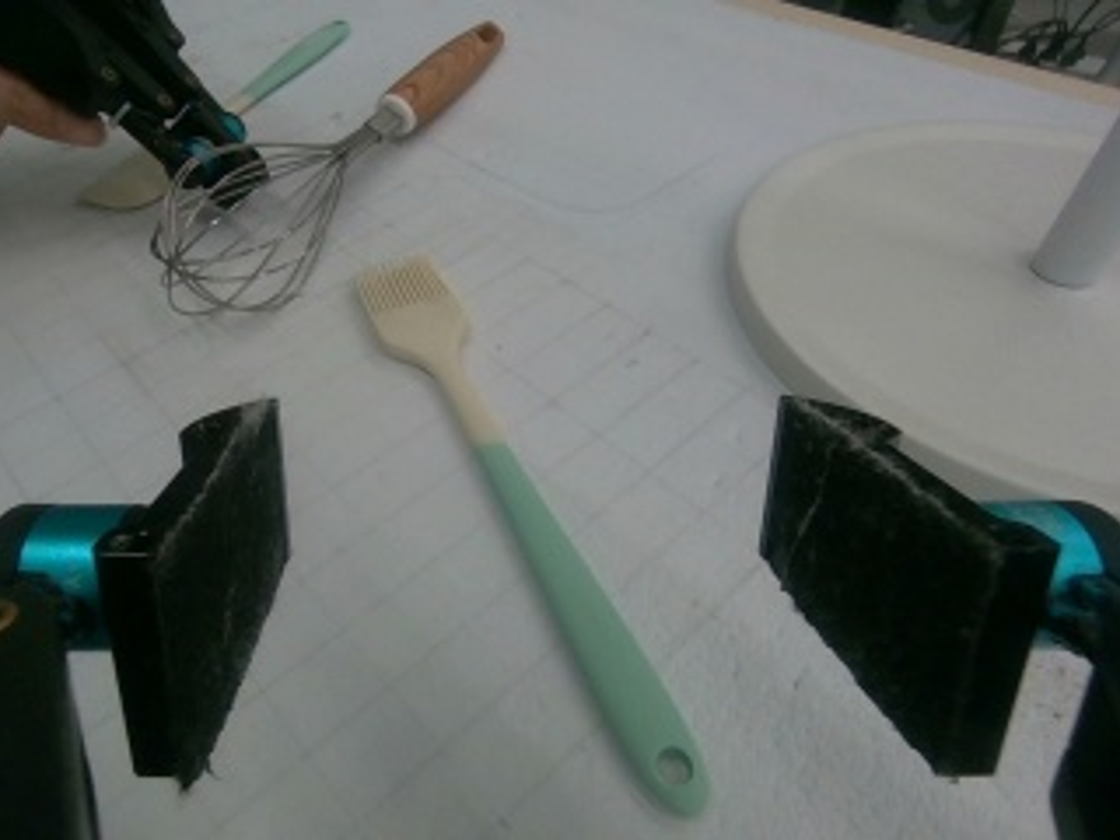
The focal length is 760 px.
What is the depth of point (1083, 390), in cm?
21.4
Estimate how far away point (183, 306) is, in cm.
28.7
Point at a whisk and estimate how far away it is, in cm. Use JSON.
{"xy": [239, 232], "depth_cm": 31.9}
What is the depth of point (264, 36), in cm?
46.4
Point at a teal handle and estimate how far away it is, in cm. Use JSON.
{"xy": [645, 722], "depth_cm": 16.6}
